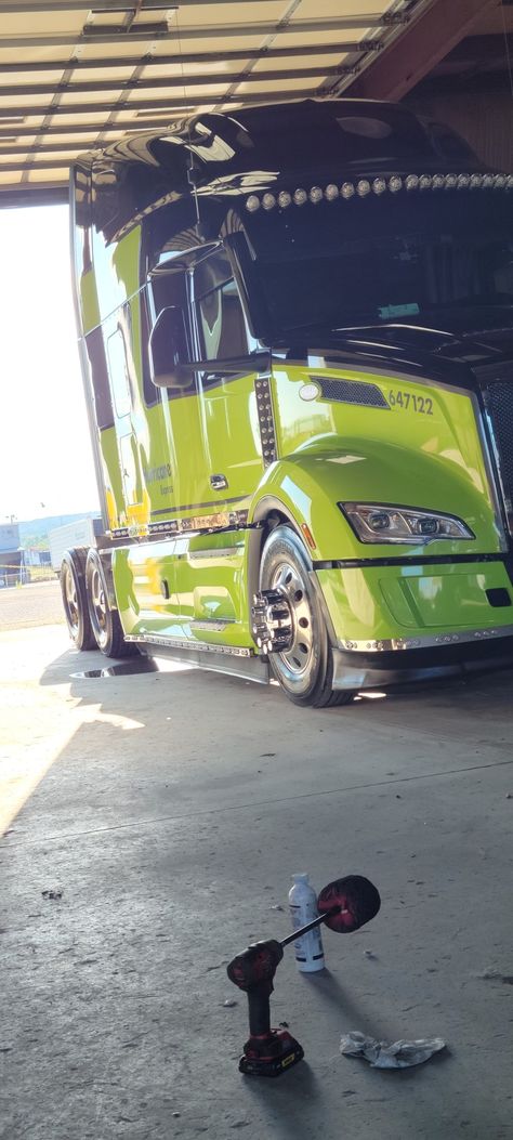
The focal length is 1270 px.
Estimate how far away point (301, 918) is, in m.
3.098
